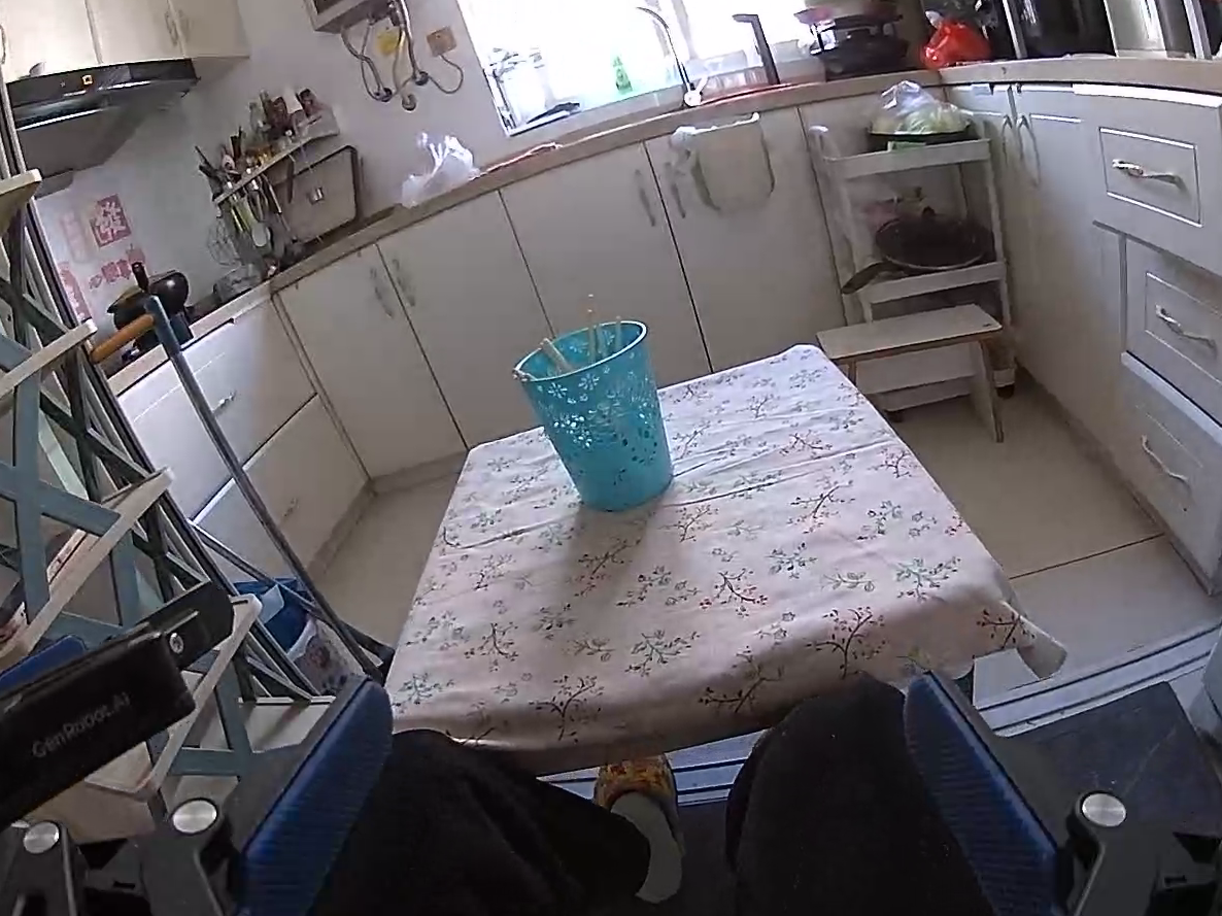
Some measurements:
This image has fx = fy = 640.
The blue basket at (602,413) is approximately 113mm in width.
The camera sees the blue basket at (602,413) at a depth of 580mm.
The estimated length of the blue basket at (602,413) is 196mm.
